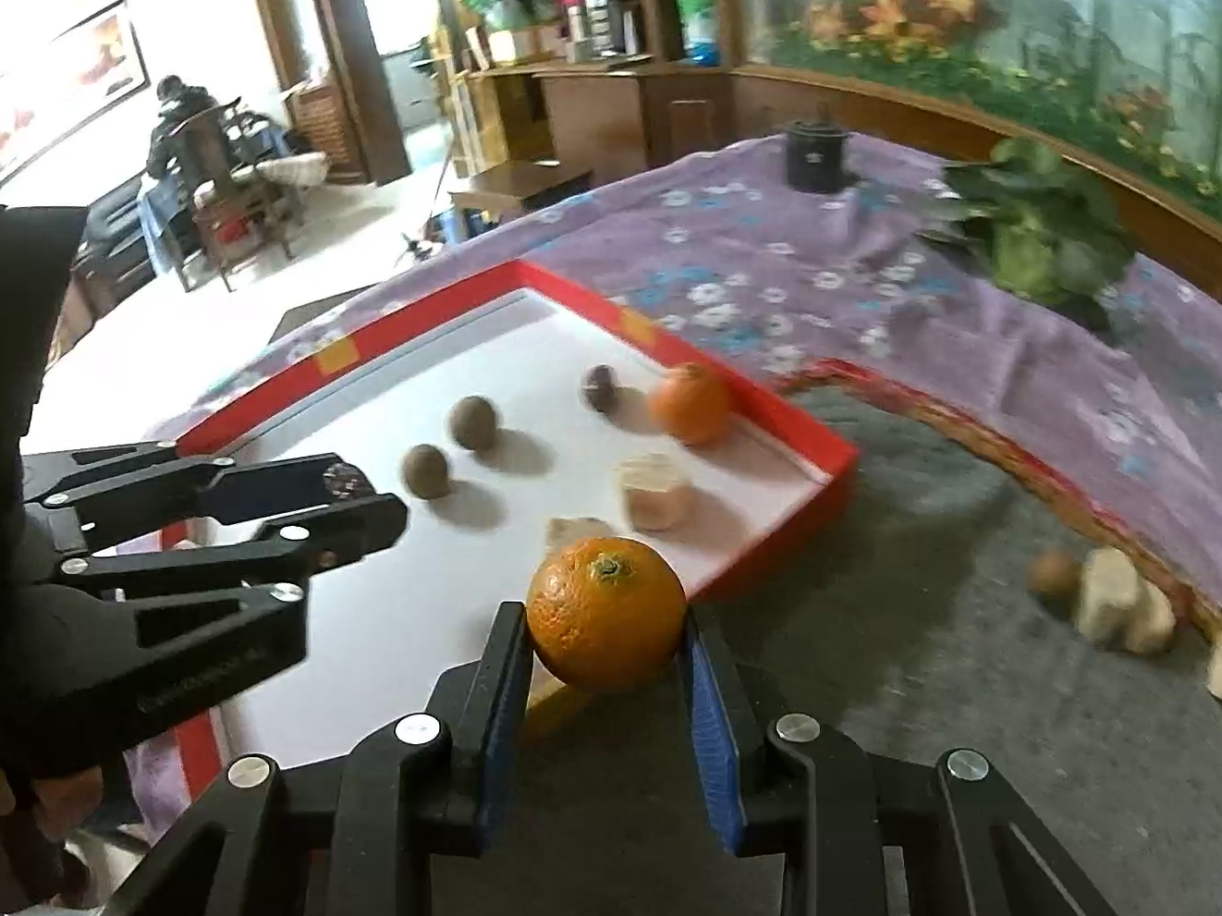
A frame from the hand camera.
<question>To bring the orange located at (607, 605) to the leafy plant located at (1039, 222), is the motion to the right or to the left in the image?
A) left B) right</question>
<answer>B</answer>
<question>The orange located at (607, 605) stays put while the leafy plant is moved to it. Is that move closer to the camera or farther from the camera?
A) farther B) closer</question>
<answer>B</answer>
<question>Considering only the image's vertical axis, to reach the leafy plant, which way does the orange located at (607, 605) need to move?
A) up B) down</question>
<answer>A</answer>
